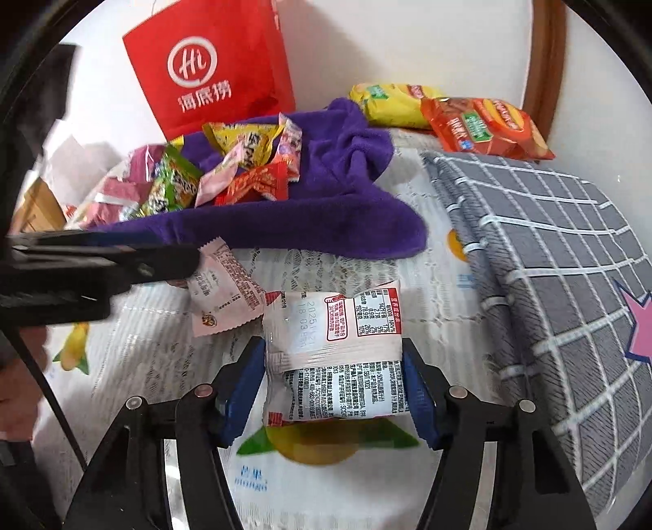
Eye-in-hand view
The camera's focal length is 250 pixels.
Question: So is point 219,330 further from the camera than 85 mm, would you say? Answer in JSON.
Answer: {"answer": true}

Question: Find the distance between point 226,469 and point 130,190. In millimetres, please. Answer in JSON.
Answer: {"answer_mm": 277}

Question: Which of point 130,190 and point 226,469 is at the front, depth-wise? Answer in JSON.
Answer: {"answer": "point 226,469"}

